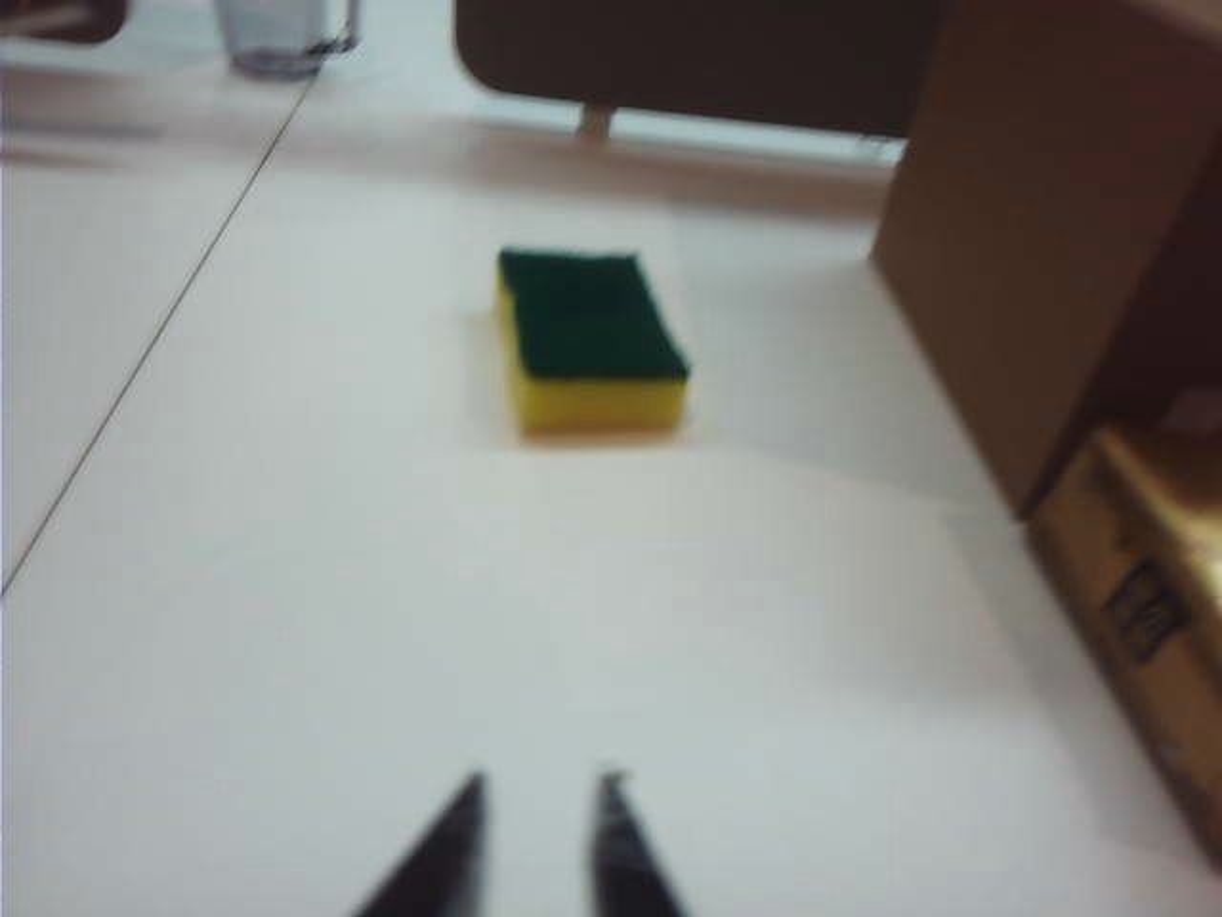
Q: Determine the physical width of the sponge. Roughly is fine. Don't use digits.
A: seven centimetres
